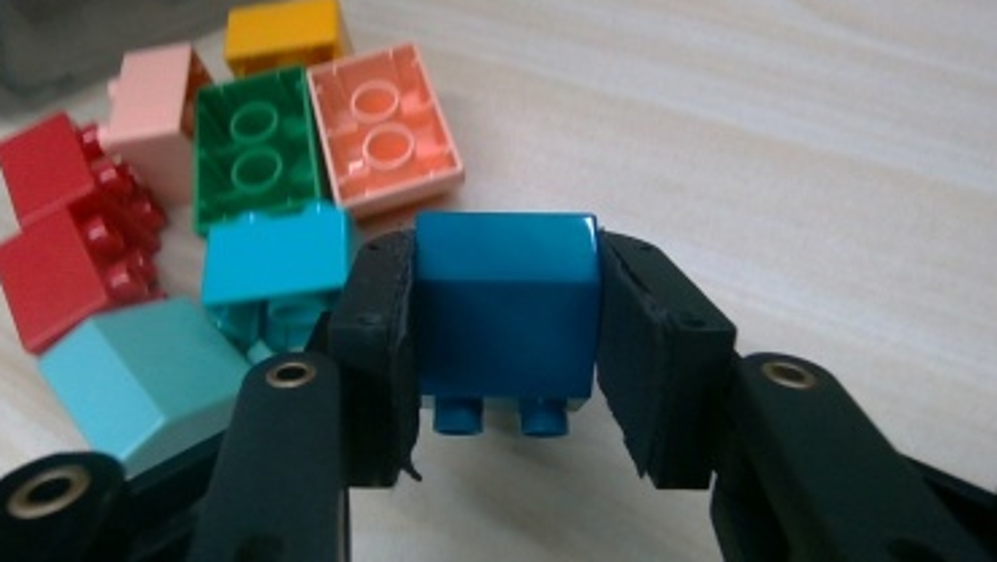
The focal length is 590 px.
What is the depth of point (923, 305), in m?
0.139
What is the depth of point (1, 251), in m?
0.132
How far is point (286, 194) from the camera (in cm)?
14.9
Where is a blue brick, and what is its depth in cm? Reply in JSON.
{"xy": [503, 321], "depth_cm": 9.4}
